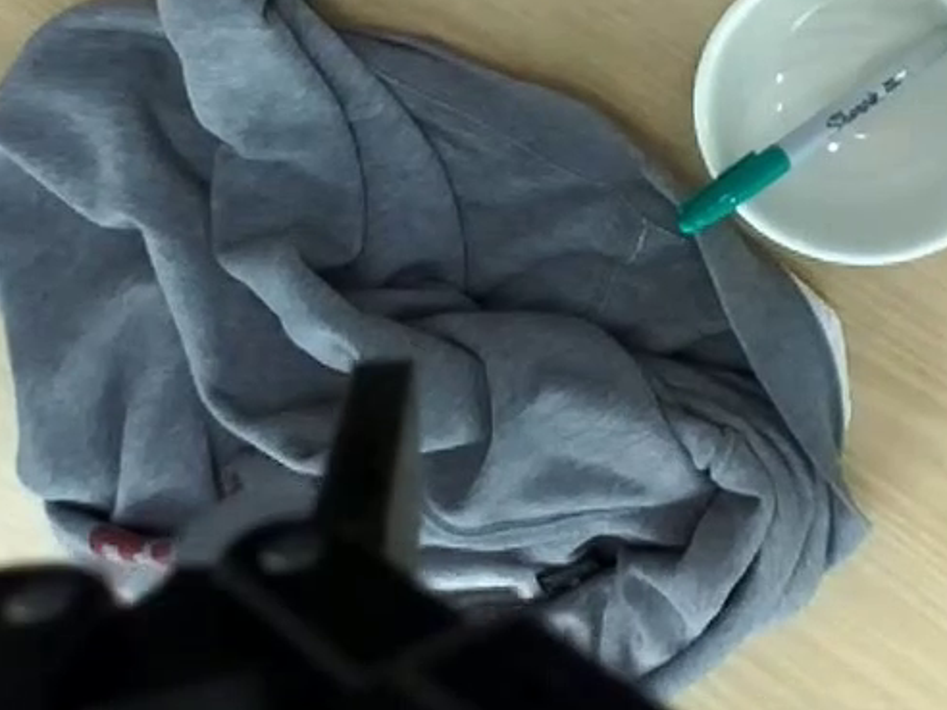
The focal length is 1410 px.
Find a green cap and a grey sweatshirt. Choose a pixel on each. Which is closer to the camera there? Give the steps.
Green cap: at (761, 168), depth ≈ 55.8 cm
Grey sweatshirt: at (256, 201), depth ≈ 65.4 cm
Compare the depths: 55.8 < 65.4
Answer: green cap
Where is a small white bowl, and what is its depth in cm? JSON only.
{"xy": [890, 197], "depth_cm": 59.7}
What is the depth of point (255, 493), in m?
0.679
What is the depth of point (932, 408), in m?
0.662
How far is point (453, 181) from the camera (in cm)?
66.3
